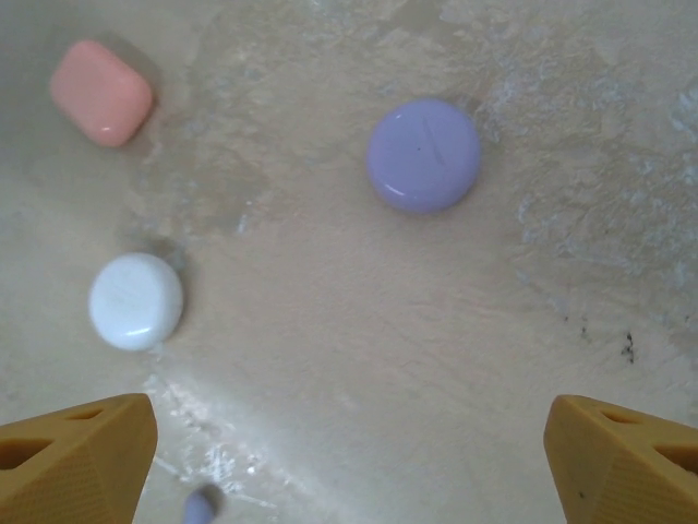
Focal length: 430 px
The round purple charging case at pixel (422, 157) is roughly 0.05 m across.
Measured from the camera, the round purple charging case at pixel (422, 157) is 0.18 m away.
